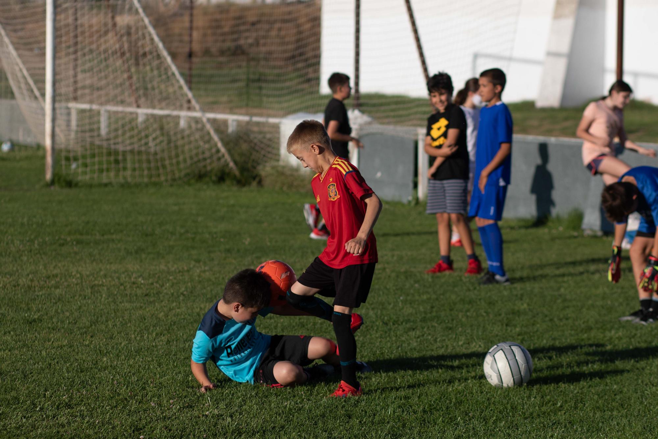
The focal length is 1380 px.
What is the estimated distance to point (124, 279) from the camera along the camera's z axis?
13.1 m

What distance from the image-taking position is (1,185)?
2495 cm

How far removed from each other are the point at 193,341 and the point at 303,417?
1056mm

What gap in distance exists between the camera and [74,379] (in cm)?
824

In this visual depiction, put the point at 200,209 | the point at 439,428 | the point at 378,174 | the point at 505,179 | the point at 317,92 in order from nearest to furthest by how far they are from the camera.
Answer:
the point at 439,428 < the point at 505,179 < the point at 200,209 < the point at 378,174 < the point at 317,92

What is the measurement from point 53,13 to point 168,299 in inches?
518

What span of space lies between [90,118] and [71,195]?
571cm

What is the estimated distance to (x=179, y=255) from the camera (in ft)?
51.1

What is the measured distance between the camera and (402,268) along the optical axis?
614 inches

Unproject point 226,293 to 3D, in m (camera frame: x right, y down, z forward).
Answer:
(-0.58, 0.42, 7.84)

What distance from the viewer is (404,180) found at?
990 inches

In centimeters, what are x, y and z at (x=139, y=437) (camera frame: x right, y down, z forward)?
(-95, 109, 688)

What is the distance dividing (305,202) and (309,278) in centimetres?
1612

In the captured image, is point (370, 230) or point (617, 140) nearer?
point (370, 230)

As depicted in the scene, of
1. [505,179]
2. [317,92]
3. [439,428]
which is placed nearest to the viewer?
[439,428]

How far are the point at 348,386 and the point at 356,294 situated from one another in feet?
1.84

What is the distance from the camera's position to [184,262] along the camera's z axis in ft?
48.8

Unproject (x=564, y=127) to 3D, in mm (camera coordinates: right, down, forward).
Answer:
(7200, -2804, 42156)

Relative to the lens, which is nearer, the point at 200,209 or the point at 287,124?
the point at 200,209

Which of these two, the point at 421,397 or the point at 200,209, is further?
the point at 200,209

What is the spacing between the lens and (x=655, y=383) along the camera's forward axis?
9242 millimetres

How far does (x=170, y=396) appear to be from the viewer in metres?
7.95

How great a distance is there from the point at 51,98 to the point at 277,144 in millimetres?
6075
